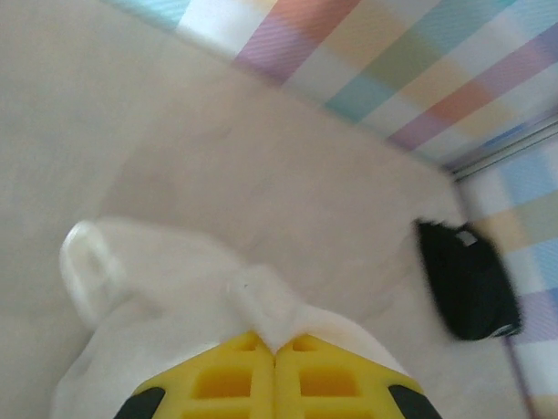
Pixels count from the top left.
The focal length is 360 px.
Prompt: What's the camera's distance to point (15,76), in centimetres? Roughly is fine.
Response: Around 30cm.

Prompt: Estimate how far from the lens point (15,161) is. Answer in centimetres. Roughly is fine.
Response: Around 27cm.

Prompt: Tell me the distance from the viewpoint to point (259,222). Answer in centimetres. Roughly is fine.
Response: Around 40cm.

